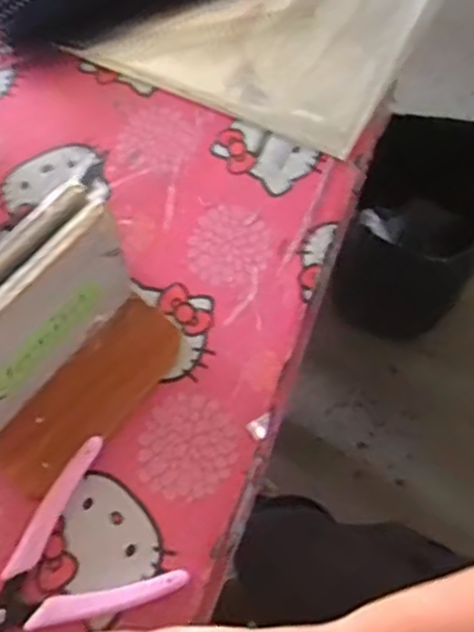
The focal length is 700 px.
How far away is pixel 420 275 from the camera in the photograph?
46.19 inches

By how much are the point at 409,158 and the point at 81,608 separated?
109.4 cm

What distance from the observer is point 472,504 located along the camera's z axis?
128.0 centimetres

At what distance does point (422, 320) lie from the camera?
1.316 meters

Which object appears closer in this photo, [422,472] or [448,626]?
[448,626]

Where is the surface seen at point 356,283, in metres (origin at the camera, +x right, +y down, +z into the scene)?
(0.219, -0.062, 1.299)

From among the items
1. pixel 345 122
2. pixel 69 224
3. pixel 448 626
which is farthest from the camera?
pixel 345 122

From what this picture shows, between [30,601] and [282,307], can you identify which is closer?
[30,601]

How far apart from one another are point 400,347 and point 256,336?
3.164 feet

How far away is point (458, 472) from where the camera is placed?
1308mm

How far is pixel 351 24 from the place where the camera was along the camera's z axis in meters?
0.604

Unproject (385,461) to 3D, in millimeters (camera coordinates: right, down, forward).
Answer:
(265, 258, 1313)

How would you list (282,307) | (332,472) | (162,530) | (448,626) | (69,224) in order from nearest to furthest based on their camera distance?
(448,626) → (69,224) → (162,530) → (282,307) → (332,472)

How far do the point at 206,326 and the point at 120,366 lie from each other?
6.6 cm

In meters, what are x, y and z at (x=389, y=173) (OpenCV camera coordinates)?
(0.298, -0.280, 1.371)

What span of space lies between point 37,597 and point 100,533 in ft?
0.163

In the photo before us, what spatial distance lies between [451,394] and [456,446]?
0.101 m

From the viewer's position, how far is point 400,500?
129.3 cm

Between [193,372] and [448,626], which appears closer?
[448,626]

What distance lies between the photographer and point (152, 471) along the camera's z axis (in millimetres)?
453

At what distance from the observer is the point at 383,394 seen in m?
1.349

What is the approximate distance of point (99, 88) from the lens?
0.572 m

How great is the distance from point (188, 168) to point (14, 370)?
219mm
